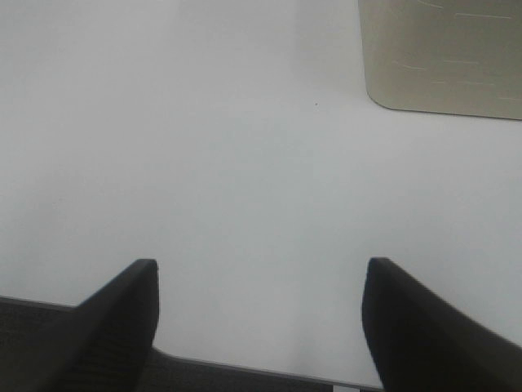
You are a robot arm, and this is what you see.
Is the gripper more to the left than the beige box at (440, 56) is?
Yes
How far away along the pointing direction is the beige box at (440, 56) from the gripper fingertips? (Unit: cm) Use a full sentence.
Projected onto the approach axis, the distance from the fingertips to the beige box at (440, 56) comes to 30.7 cm.
